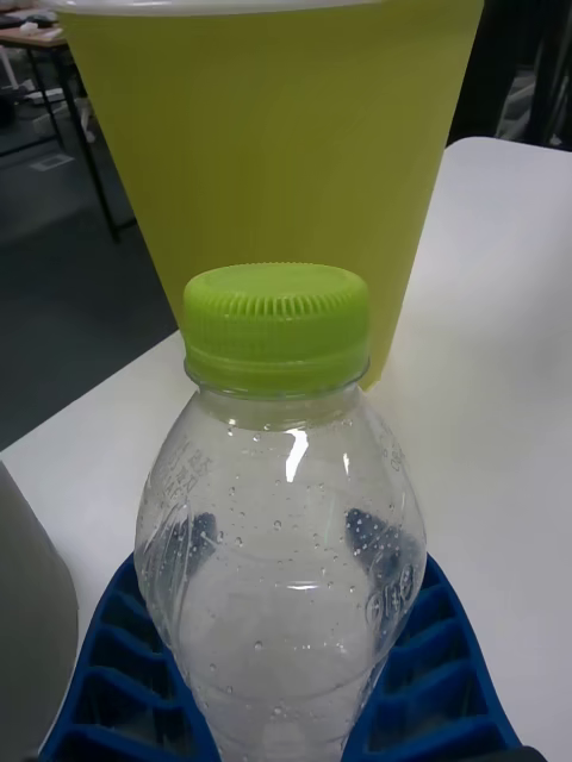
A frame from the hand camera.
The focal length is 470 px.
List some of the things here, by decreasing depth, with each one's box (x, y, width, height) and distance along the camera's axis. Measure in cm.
wooden table: [0, 27, 136, 215], 147.1 cm
gray cylindrical object: [0, 463, 77, 299], 18.6 cm
yellow-green bucket: [56, 0, 425, 381], 17.9 cm

